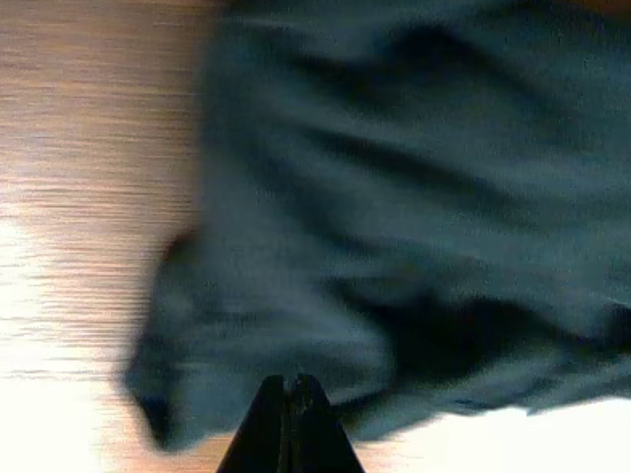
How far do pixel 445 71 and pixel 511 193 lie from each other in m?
0.040

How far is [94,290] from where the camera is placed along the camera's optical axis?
6.48 inches

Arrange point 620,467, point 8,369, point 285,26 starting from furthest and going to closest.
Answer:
1. point 620,467
2. point 8,369
3. point 285,26

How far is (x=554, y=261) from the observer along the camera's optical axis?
0.521 feet

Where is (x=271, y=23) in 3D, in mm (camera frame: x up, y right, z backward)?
(47, -10, -112)

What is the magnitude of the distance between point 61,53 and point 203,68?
3.3cm

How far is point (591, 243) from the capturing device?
154 millimetres

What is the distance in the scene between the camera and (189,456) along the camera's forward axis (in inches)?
8.96

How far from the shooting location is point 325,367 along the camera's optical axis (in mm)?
185

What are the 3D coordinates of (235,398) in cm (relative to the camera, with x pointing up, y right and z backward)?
(-5.7, -2.9, -18.7)

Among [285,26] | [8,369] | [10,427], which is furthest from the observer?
[10,427]

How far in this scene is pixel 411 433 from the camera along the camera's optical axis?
22.5 cm

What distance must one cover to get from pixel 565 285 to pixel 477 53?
8.5cm

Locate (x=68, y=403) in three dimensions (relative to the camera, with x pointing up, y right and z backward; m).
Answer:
(-0.065, -0.096, -0.201)

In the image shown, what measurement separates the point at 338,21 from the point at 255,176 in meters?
0.045

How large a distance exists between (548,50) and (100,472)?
0.241m

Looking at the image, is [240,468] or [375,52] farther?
[375,52]

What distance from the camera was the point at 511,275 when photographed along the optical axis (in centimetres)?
16.3

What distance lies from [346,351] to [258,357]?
30 mm

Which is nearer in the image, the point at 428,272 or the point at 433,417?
the point at 428,272

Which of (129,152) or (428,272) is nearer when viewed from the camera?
(129,152)

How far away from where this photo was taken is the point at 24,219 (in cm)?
14.6

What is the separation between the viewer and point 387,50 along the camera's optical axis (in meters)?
0.118
